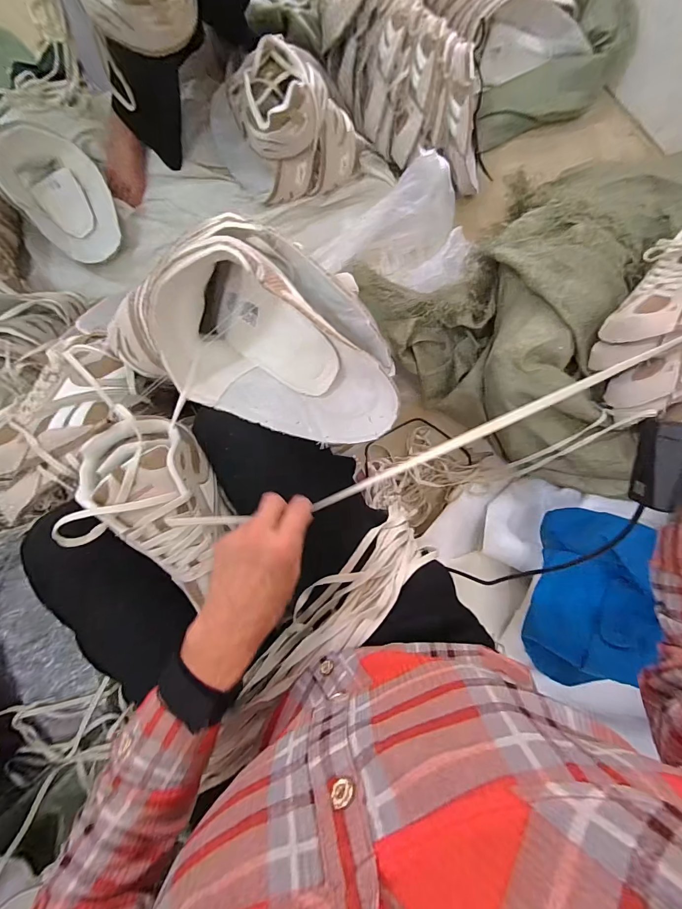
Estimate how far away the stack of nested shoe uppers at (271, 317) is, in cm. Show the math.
Edges: (132, 291), (395, 422)
Real size ≈ 28.1 cm
Size in the image = √((395 − 132)² + (422 − 291)²) = 294 px
Focal length ≈ 380 px
Distance from the camera = focal length × real size / size in the image = 380 × 28.1 / 294 = 36.3 cm
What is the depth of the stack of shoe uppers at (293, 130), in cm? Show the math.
Edges: (262, 37), (321, 194)
Real size ≈ 32.1 cm
Size in the image = √((321 − 262)² + (194 − 37)²) = 168 px
Distance from the camera = focal length × real size / size in the image = 380 × 32.1 / 168 = 72.6 cm
